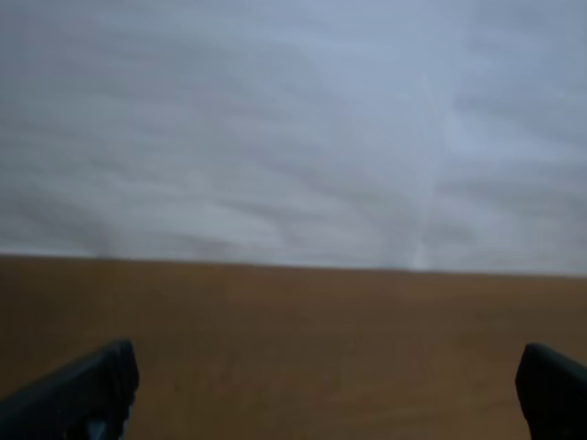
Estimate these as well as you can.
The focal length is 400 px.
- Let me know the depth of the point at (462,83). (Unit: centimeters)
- I'd say 57.6 centimeters.
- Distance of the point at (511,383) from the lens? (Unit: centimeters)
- The depth is 47.9 centimeters.
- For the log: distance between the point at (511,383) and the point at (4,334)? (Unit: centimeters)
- About 63.8 centimeters, straight-line.
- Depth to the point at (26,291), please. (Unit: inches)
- 23.4 inches from the camera.
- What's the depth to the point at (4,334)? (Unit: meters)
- About 0.515 meters from the camera.
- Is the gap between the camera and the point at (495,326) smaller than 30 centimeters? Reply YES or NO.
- NO
